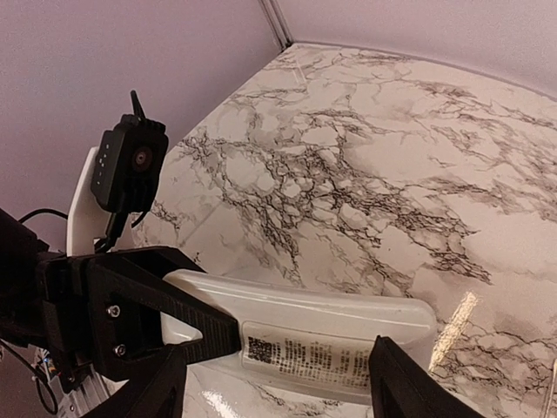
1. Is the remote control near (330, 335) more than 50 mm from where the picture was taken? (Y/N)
Y
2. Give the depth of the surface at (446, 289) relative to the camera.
about 24.0 cm
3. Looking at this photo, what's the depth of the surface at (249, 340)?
about 11.7 cm
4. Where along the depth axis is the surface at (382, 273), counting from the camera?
about 27.6 cm
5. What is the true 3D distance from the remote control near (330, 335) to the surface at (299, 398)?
about 18.0 cm
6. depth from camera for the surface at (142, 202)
about 16.4 cm
